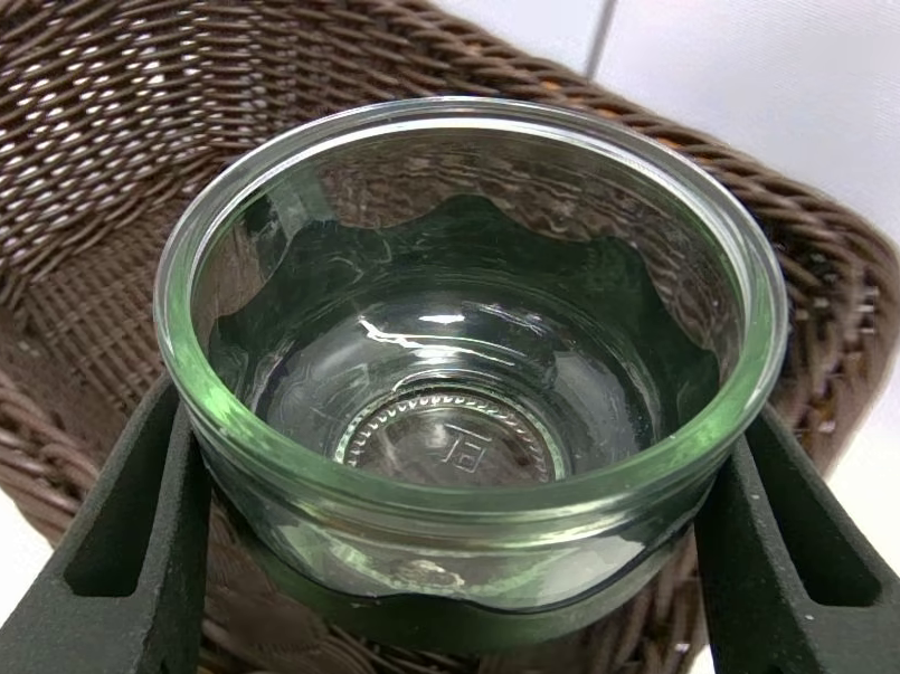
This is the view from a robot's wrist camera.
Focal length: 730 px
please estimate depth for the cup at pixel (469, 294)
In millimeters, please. 137mm
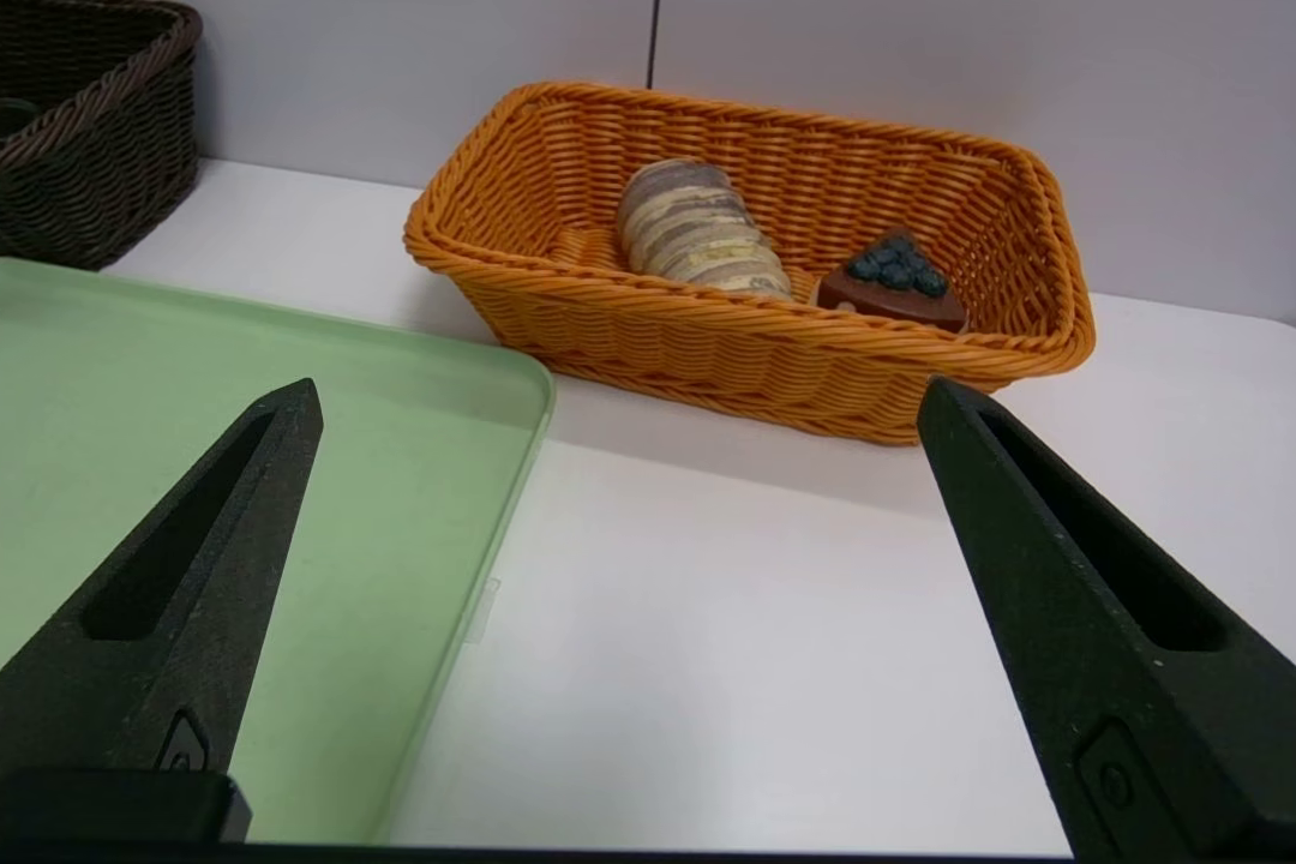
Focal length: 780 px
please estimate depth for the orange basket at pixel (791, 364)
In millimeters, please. 341mm
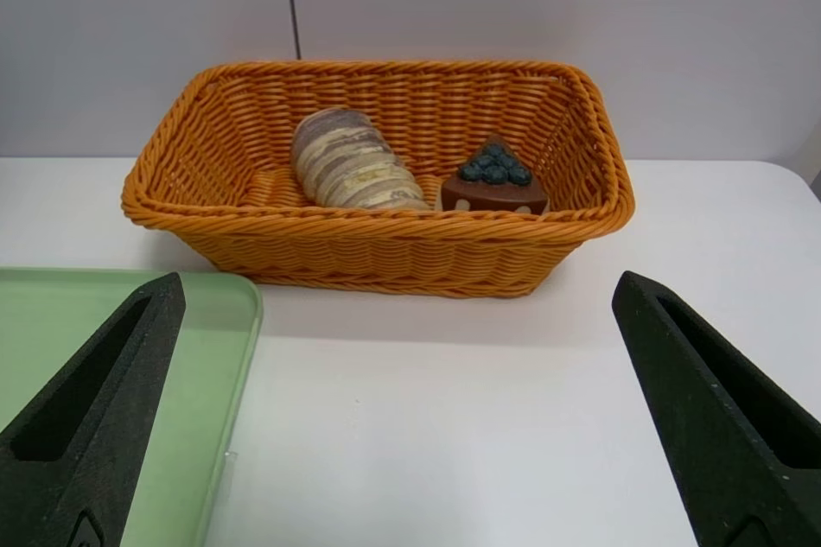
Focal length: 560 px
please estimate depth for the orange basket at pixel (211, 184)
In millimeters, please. 420mm
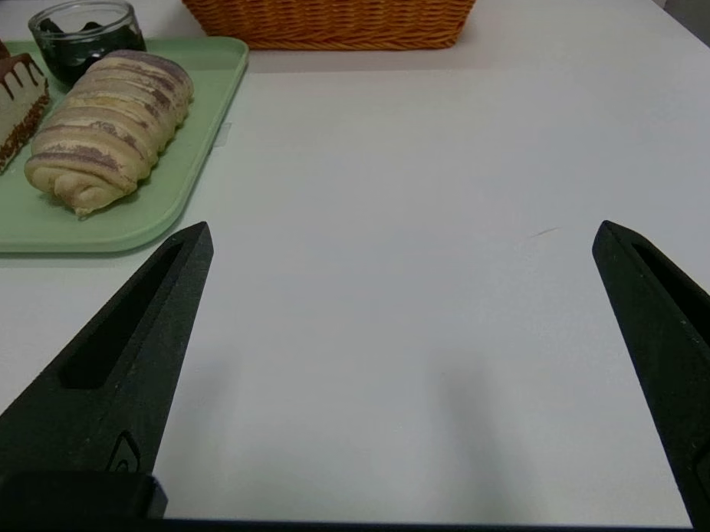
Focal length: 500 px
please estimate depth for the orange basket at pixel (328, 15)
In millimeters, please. 417mm
